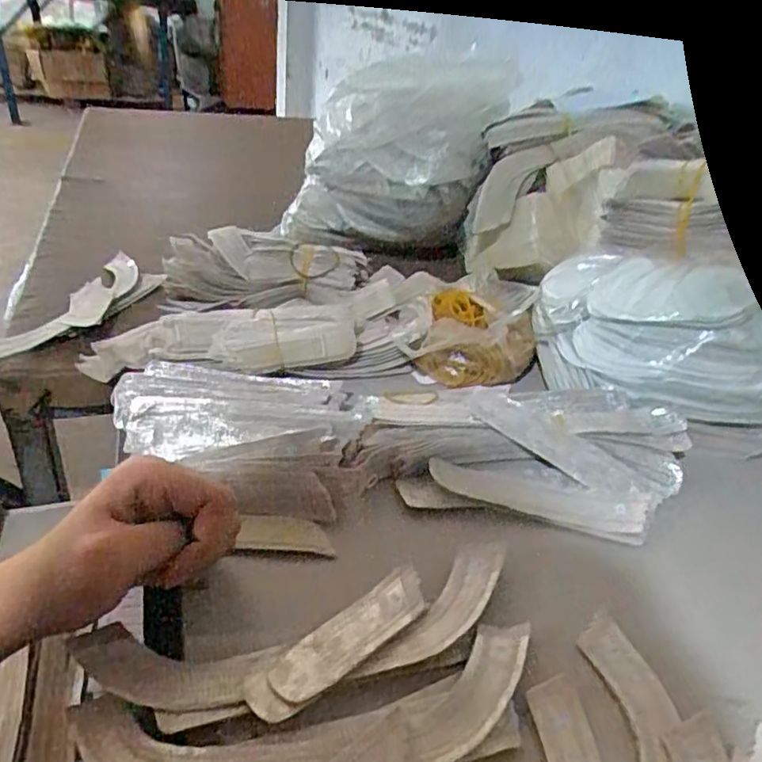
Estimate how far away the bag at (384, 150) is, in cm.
70.2
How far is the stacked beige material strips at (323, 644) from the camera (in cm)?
30.2
